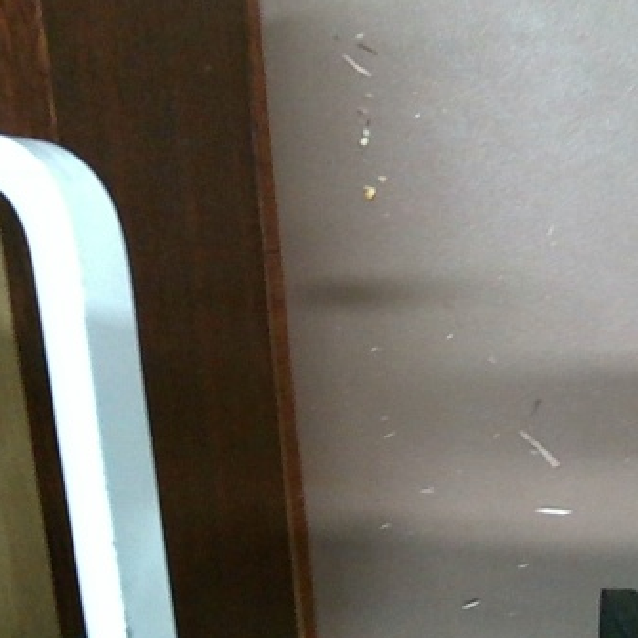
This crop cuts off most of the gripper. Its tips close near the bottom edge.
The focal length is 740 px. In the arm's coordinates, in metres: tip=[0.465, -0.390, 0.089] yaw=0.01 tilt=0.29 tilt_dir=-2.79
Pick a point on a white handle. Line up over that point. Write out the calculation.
White handle: pixel (65, 209)
Spot straight below the gripper: (476, 465)
Error right in the image: about -0.029 m
Error up in the image: about 0.091 m
Image right, in the arm's axes = (cos(yaw), sin(yaw)) = (cos(0.01), sin(0.01)) = (1.000, 0.010)
Image up, in the arm's axes = (-sin(yaw), cos(yaw)) = (-0.010, 1.000)
Move = error right * image right + error up * image up = -0.029 * (1.000, 0.010) + 0.091 * (-0.010, 1.000) = (-0.030, 0.091) m
New position = tip + move = (0.465, -0.390) + (-0.030, 0.091) = (0.435, -0.299) m
Length of the move = sqrt((-0.030)^2 + 0.091^2) = 0.096 m
Lined up before the move (within 0.02 m)? 0.096 >= 0.02, so no
